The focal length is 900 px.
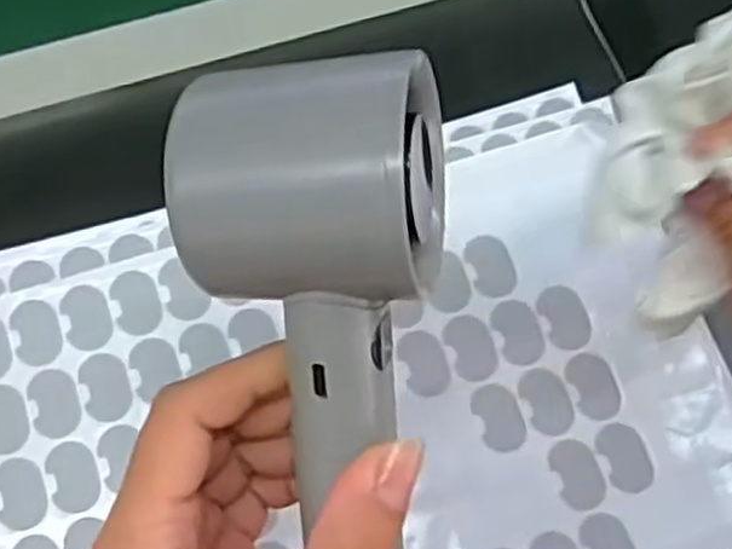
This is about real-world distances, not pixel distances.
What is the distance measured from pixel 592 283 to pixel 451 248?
2.50 inches

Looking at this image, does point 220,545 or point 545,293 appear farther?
point 545,293

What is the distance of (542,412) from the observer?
1.291ft

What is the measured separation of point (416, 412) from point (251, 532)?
136mm

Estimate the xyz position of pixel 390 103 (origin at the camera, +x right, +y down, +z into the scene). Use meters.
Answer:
(0.005, -0.035, 0.187)

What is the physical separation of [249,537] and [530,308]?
0.629 feet

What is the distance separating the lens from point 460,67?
0.446 m

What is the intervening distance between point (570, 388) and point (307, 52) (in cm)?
19.5

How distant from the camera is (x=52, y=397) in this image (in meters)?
0.368

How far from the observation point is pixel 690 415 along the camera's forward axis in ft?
1.309

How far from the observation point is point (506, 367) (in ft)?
1.308

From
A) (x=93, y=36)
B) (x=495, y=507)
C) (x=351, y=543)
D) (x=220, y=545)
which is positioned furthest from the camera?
(x=93, y=36)

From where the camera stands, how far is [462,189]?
426mm

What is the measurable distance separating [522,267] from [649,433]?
89 millimetres

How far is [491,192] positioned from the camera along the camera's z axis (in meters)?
0.427

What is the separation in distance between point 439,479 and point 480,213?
0.406 feet

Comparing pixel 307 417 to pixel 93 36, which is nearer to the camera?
pixel 307 417

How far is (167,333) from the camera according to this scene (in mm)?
385

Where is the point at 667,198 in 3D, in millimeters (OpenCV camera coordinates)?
(87, -22, 274)

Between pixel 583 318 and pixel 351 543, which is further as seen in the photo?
pixel 583 318

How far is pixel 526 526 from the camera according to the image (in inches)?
14.68

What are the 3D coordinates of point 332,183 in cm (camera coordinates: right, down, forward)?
(-0.7, -1.9, 18.9)

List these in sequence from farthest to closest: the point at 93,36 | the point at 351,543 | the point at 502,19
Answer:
the point at 502,19 → the point at 93,36 → the point at 351,543
